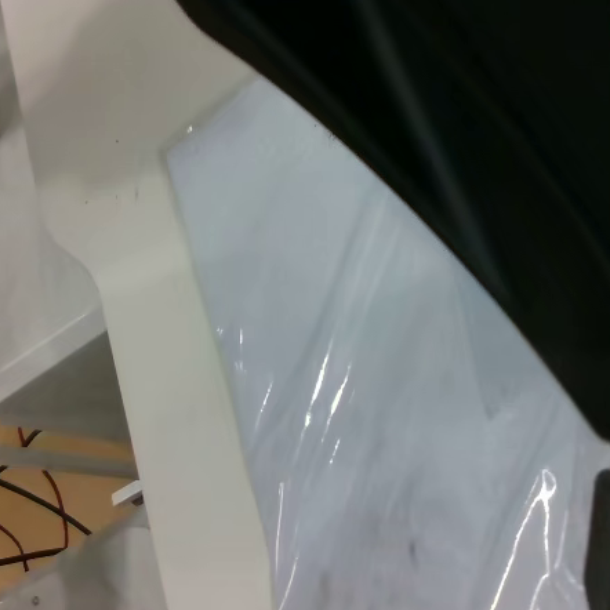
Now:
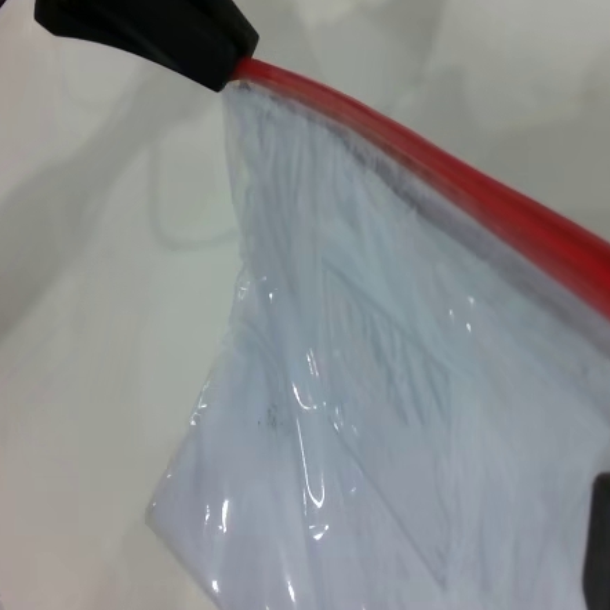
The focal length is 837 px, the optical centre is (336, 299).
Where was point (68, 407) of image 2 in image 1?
[233, 197]
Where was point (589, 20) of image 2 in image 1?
out of view
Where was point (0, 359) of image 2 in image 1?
[138, 105]
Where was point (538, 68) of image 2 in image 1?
out of view
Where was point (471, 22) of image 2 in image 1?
out of view
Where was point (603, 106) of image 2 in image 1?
out of view
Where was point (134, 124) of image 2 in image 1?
out of view
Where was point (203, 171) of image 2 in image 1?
out of view
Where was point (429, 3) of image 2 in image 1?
out of view
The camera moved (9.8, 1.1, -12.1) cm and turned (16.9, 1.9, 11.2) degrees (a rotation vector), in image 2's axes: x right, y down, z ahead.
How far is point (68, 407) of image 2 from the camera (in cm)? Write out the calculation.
Same point in image 1: (233, 197)
Lens distortion: small
Without the rotation = (233, 197) rotated by (-16.9, -1.9, -11.2) degrees = (210, 470)
Parallax in x = 210 - 68 = 142 px
Pixels from centre = 210 - 336 = -126 px
Depth = (focal length * move right - pixels from centre * move ahead) / parallax = (837 * 9.8 - (-126) * (-12.1)) / 142 = (8202.6 - 1524.6) / 142 = 6678 / 142 = 47.0 cm
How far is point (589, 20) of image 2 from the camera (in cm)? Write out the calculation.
Same point in image 1: out of view, so can't triangulate
Estimated depth ≈ 35.2 cm
